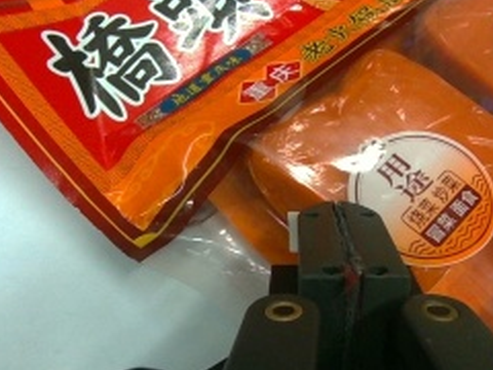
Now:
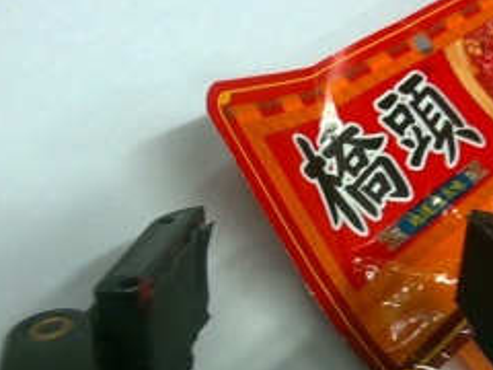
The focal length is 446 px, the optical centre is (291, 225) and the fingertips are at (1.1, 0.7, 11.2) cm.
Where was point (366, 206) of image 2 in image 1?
[128, 93]
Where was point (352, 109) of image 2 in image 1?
[120, 1]
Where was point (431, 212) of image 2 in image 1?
[197, 89]
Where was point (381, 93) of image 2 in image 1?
out of view
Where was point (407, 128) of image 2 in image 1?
[182, 11]
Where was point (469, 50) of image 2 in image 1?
out of view
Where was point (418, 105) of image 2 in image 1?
out of view
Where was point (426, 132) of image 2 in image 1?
[203, 13]
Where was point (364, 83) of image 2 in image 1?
out of view
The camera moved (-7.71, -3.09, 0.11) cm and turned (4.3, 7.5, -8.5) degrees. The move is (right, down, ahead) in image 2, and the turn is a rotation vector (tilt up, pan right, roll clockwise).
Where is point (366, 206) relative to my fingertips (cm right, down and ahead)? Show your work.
Match in image 1: (128, 93)
Lens distortion: small
With the camera's turn undone = (128, 93) rotated by (-4.3, -7.5, 8.5) degrees = (83, 95)
Parallax in x = 83 - 366 = -283 px
Pixels from centre = 83 - 291 = -208 px
Depth = (focal length * move right - pixels from centre * move ahead) / parallax = (446 * (-7.71) - (-208) * 0.11) / (-283) = (-3438.66 - (-22.88)) / (-283) = -3415.78 / (-283) = 12.1 cm
Right of the camera = (x - centre x) * depth / focal length = (366 - 291) * 12.1 / 446 = 2.0 cm
Down from the camera = (y - centre y) * depth / focal length = (206 - 225) * 12.1 / 446 = -0.5 cm
From the fingertips = (right, down, depth) - fingertips = (2.0, -0.5, 12.1) - (1.1, 0.7, 11.2) = (0.9, -1.2, 0.9) cm
If I closed now, would that point be between the fingertips? maybe
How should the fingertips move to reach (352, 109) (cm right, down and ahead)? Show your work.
Match in image 1: (120, 1)
Lens distortion: small
With the camera's turn undone = (120, 1) rotated by (-4.3, -7.5, 8.5) degrees = (91, 3)
Parallax in x = 91 - 352 = -261 px
Pixels from centre = 91 - 291 = -200 px
Depth = (focal length * move right - pixels from centre * move ahead) / parallax = (446 * (-7.71) - (-200) * 0.11) / (-261) = (-3438.66 - (-22)) / (-261) = -3416.66 / (-261) = 13.1 cm
Right of the camera = (x - centre x) * depth / focal length = (352 - 291) * 13.1 / 446 = 1.8 cm
Down from the camera = (y - centre y) * depth / focal length = (109 - 225) * 13.1 / 446 = -3.4 cm
From the fingertips = (right, down, depth) - fingertips = (1.8, -3.4, 13.1) - (1.1, 0.7, 11.2) = (0.7, -4.1, 1.9) cm
If I closed now, would that point be between the fingertips? no
